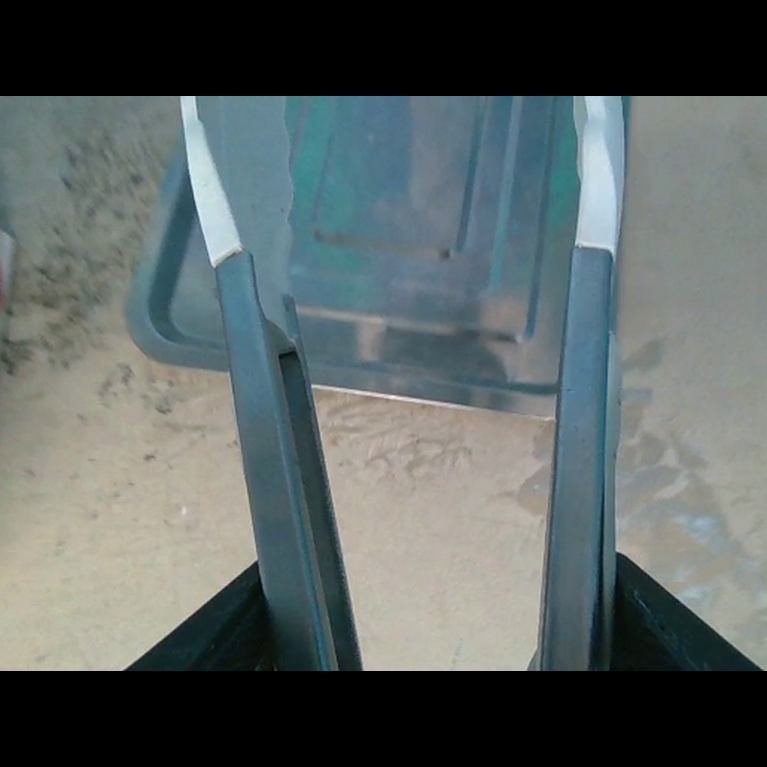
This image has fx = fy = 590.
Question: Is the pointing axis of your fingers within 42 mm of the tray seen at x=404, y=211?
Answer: Yes

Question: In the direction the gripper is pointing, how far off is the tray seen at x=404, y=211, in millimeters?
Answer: 275 mm

